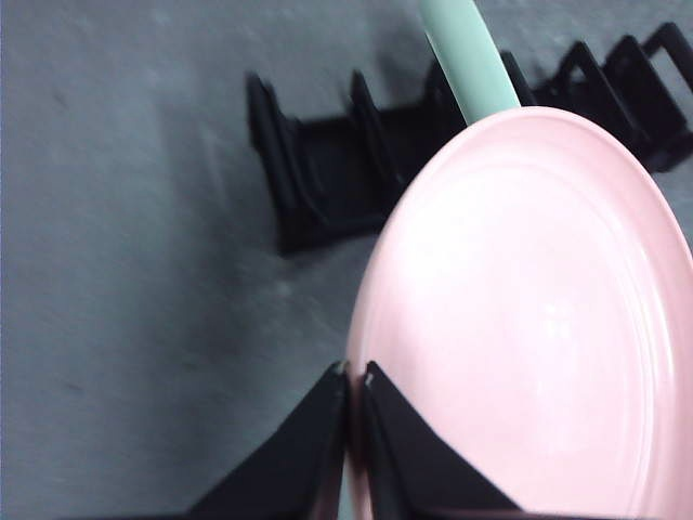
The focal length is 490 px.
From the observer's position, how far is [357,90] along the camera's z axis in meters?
0.385

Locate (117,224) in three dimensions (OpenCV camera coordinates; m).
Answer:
(-0.180, -0.027, 0.376)

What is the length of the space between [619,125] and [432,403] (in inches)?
14.27

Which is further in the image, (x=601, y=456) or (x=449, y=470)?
(x=601, y=456)

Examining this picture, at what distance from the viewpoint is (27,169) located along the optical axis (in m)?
0.380

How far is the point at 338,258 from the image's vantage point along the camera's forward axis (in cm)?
39.8

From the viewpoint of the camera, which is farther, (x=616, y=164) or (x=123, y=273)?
(x=123, y=273)

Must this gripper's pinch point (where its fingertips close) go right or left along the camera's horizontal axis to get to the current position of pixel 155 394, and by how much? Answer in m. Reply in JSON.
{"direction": "left", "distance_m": 0.136}

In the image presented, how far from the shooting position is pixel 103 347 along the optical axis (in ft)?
1.117

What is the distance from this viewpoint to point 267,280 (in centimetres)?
38.0

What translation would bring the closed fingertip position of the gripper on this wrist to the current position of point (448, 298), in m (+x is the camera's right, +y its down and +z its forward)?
(0.029, -0.017, 0.035)

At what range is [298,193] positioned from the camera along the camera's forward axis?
32.8 centimetres

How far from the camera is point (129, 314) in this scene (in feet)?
1.155

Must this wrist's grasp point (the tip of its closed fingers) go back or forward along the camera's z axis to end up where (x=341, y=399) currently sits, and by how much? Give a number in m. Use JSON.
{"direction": "back", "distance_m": 0.021}

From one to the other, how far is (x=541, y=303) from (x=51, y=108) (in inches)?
16.17

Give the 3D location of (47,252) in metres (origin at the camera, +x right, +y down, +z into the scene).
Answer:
(-0.223, -0.005, 0.358)

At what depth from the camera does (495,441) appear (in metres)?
0.162

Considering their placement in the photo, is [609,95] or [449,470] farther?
[609,95]

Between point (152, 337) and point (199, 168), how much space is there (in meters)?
0.143

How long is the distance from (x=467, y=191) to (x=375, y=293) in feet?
0.207

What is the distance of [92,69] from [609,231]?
16.74 inches

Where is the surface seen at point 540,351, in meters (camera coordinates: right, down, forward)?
(0.067, 0.033, 0.179)

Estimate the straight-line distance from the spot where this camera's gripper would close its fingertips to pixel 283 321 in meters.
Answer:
0.253

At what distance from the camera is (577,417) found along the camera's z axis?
0.604 ft

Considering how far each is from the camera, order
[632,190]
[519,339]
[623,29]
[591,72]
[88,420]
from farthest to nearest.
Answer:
[623,29] → [591,72] → [88,420] → [632,190] → [519,339]

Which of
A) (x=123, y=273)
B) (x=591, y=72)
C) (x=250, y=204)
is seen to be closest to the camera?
(x=123, y=273)

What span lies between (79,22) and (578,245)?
46.5 centimetres
